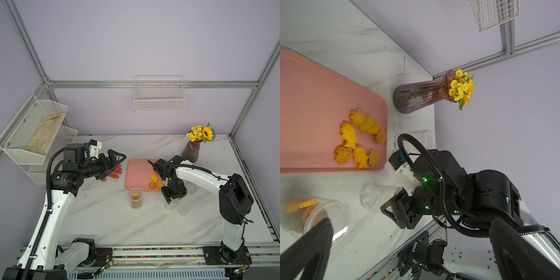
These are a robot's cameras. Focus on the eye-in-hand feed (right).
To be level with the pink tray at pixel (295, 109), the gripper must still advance 24.1 cm.
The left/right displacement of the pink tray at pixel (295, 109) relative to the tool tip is 23.5 cm to the left.
